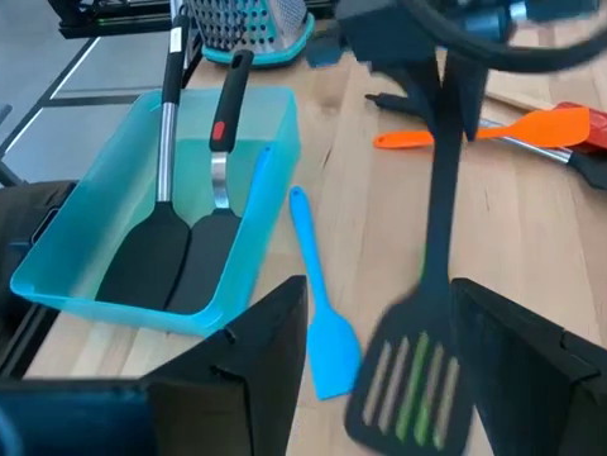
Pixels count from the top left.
The remaining forward travel before the fingers are even with the orange turner located at (536, 127) is 0.306 m.
The TCP must translate sideways to align with the orange turner located at (536, 127), by 0.174 m right.
In gripper coordinates, the vertical delta from the gripper's pointing axis to the orange turner located at (536, 127) is 0.006 m up.
